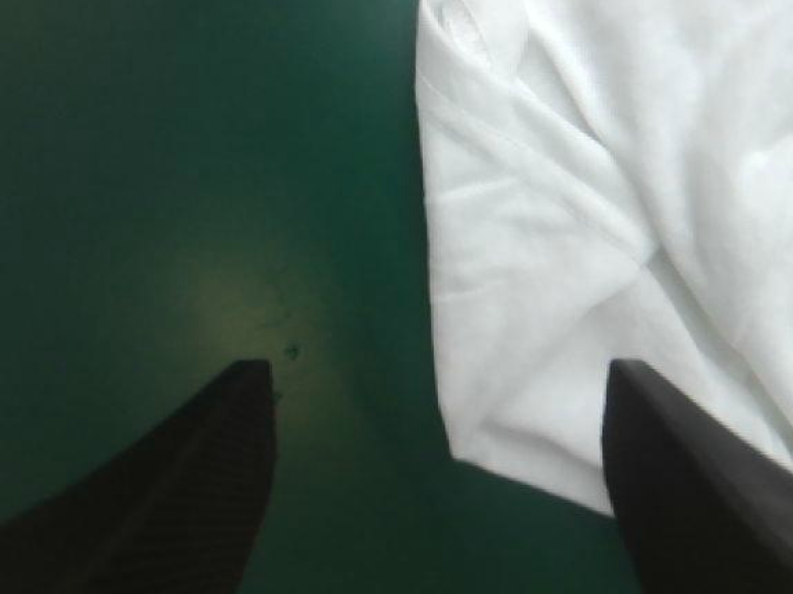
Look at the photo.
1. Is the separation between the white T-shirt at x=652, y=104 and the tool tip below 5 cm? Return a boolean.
False
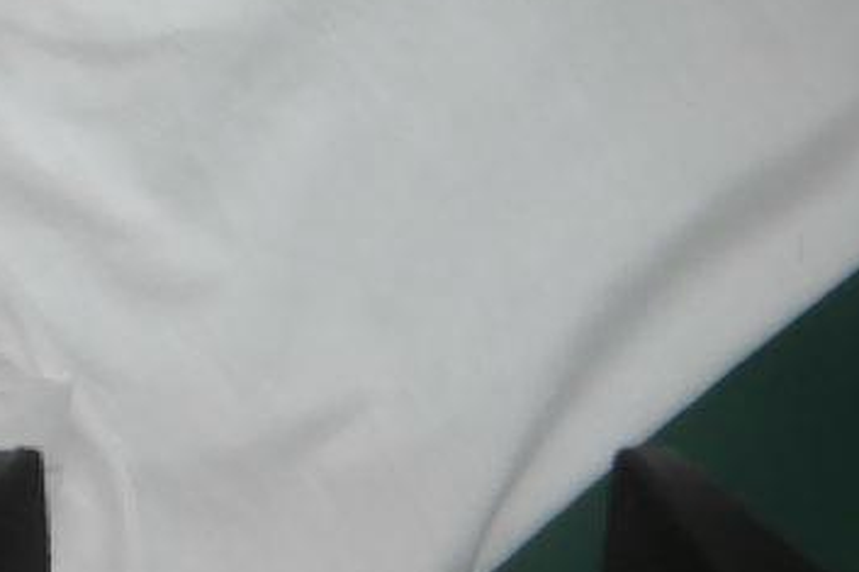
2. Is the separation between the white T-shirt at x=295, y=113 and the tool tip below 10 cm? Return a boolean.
False
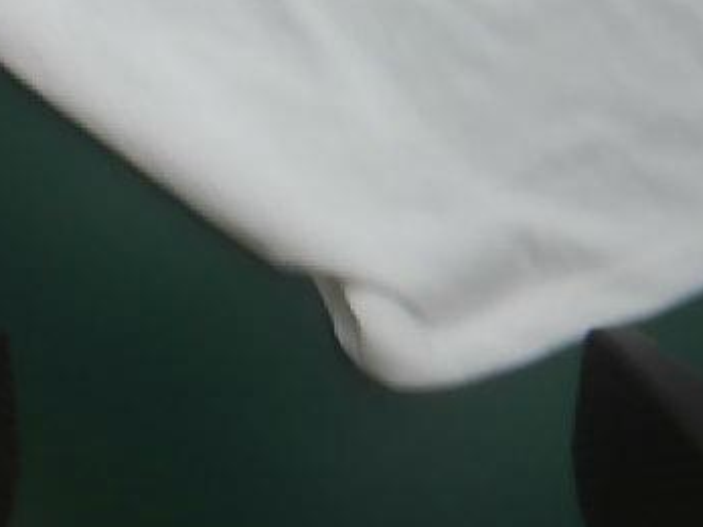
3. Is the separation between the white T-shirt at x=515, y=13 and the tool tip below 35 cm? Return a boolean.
True
